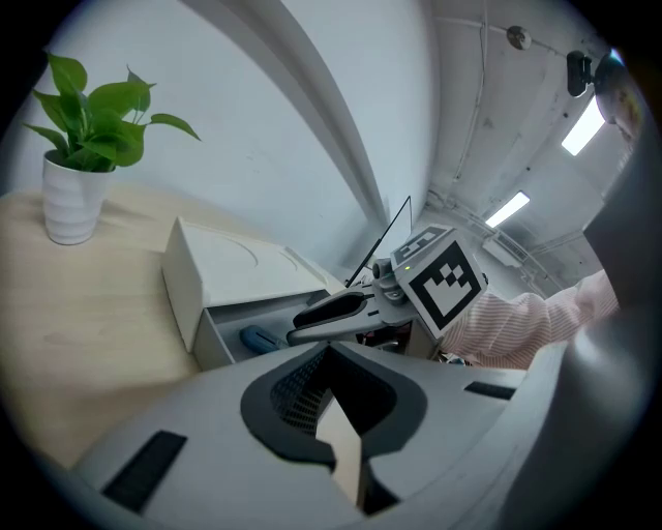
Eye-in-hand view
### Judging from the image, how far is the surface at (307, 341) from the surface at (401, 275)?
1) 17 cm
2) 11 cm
2)

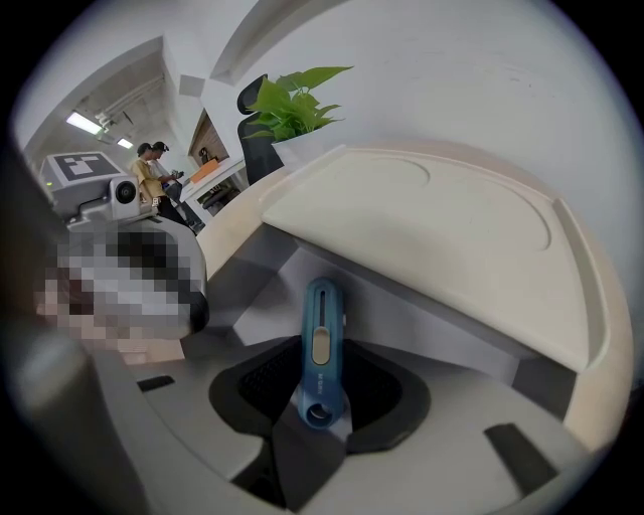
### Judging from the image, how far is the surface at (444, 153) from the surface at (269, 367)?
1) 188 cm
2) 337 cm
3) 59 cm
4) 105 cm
3)

